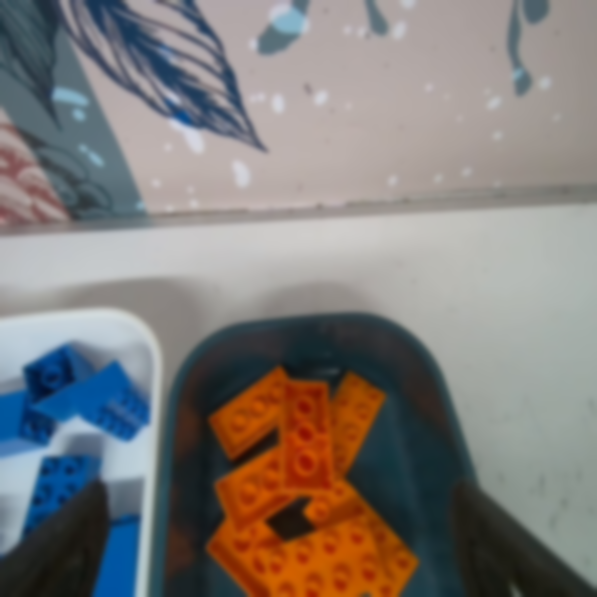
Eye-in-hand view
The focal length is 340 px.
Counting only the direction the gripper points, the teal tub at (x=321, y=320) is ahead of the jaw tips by 5.3 inches.
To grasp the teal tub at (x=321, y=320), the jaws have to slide right.
